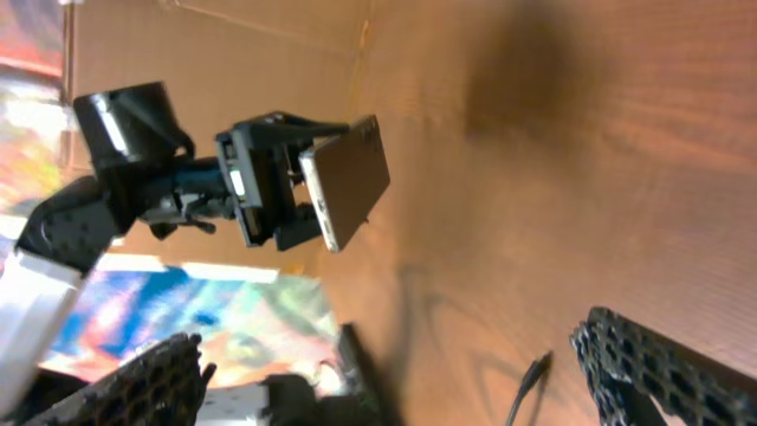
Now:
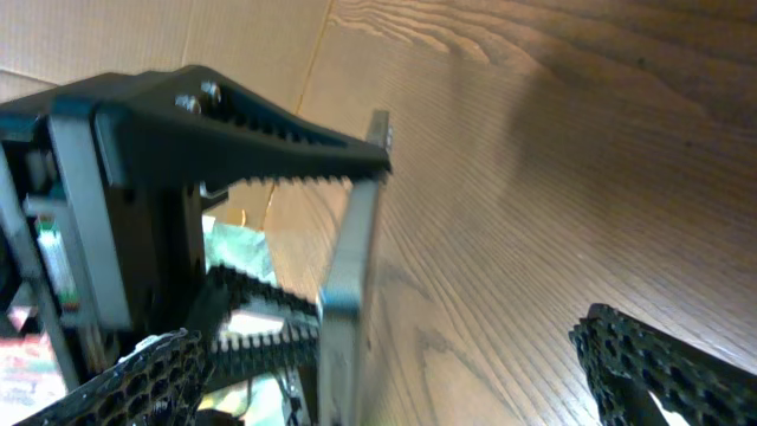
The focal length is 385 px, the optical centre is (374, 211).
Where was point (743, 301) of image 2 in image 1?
[543, 216]
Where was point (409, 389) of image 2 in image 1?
[425, 336]
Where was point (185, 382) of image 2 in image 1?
on the gripper
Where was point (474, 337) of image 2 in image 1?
[453, 285]
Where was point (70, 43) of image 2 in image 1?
hidden
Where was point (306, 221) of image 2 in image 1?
[350, 256]
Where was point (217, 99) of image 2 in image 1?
moved
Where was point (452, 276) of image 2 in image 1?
[439, 255]
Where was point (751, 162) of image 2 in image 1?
[539, 155]
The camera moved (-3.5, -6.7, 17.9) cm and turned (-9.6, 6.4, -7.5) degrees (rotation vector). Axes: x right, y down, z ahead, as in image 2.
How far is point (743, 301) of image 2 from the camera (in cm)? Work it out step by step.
Match in image 1: (543, 216)
Lens distortion: small
Without the rotation = (543, 216) rotated by (9.6, -6.4, 7.5) degrees = (497, 171)
Disparity in x = 497 − 743 = -246 px
Pixels from centre = 497 − 374 = 123 px
Depth = (focal length × move right − pixels from centre × move ahead) / disparity = (385 × (-3.5) − 123 × 17.9) / (-246) = (-1347.5 − 2201.7) / (-246) = -3549.2 / (-246) = 14.4 cm
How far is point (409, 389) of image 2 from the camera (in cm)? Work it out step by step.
Match in image 1: (425, 336)
Lens distortion: small
Without the rotation = (425, 336) rotated by (9.6, -6.4, 7.5) degrees = (369, 270)
Disparity in y = 270 − 389 = -119 px
Pixels from centre = 270 − 211 = 59 px
Depth = (focal length × move down − pixels from centre × move ahead) / disparity = (385 × (-6.7) − 59 × 17.9) / (-119) = (-2579.5 − 1056.1) / (-119) = -3635.6 / (-119) = 30.6 cm
